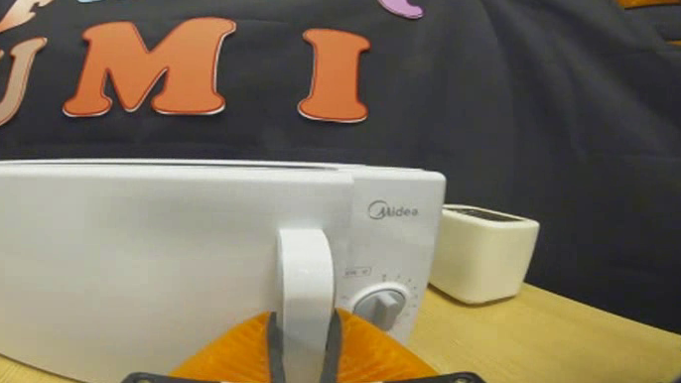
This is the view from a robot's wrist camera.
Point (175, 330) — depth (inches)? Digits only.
4.9
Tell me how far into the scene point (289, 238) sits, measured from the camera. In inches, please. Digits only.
5.0
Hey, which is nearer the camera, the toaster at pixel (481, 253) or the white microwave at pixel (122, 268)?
white microwave
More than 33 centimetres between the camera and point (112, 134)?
yes
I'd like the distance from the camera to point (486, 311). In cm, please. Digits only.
36.1
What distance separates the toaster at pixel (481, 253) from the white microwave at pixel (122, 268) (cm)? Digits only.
36.9
